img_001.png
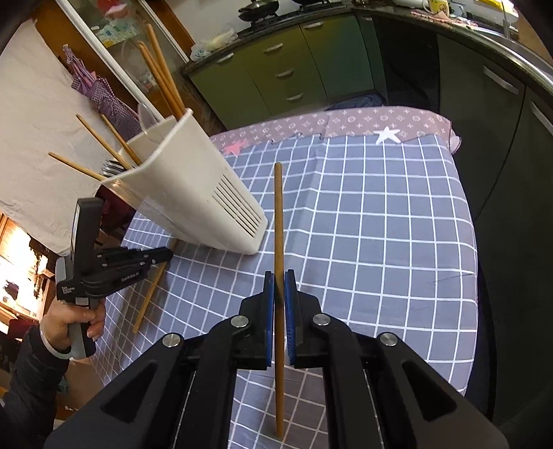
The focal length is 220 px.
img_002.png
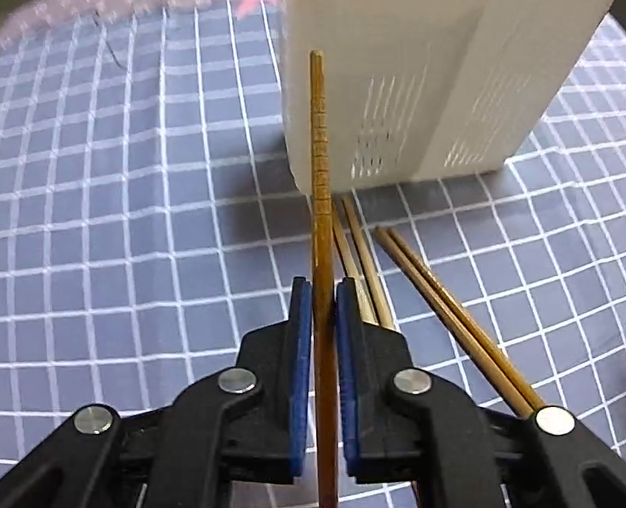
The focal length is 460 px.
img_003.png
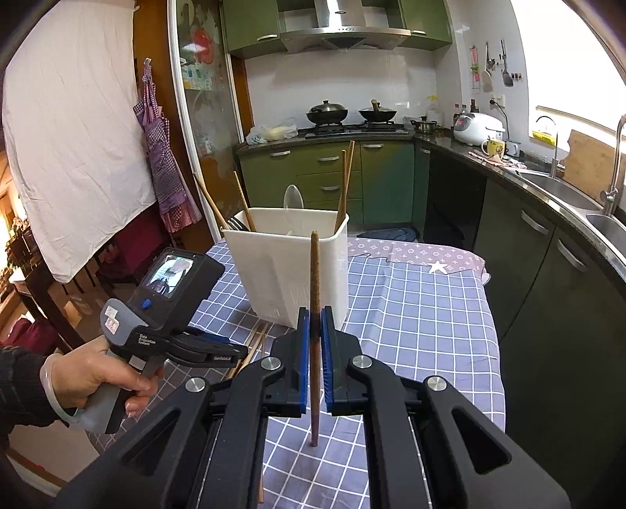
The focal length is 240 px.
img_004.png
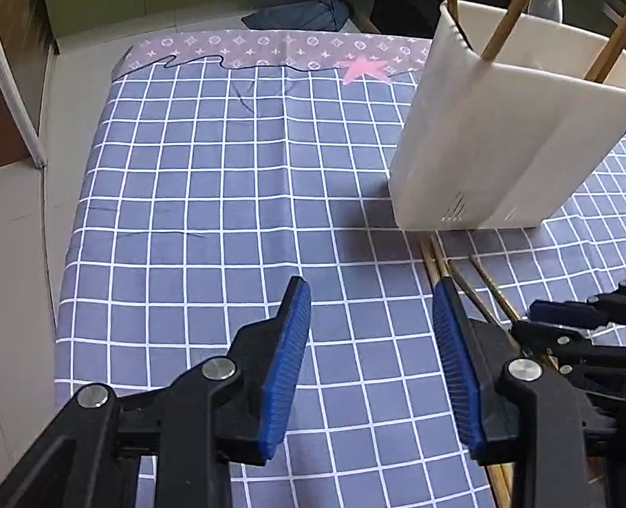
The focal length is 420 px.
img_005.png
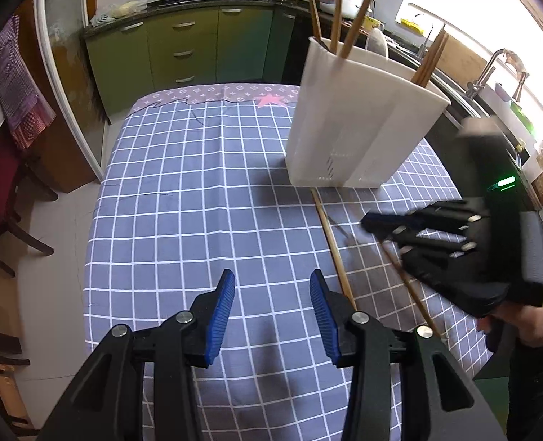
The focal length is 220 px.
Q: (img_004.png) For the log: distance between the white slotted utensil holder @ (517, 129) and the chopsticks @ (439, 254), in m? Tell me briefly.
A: About 0.116 meters, straight-line.
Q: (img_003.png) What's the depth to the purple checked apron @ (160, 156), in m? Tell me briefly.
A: Estimated at 0.979 meters.
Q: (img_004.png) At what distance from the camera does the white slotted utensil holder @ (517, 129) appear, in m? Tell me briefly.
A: Depth: 0.204 meters.
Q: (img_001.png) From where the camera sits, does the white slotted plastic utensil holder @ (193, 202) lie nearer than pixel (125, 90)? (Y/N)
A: Y.
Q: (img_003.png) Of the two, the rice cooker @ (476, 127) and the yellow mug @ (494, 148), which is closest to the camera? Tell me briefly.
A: It looks like the yellow mug is nearer.
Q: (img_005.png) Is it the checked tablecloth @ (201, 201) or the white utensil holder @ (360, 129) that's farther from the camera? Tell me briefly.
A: the checked tablecloth
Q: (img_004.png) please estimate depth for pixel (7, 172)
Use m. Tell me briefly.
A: Its depth is about 1.106 meters.
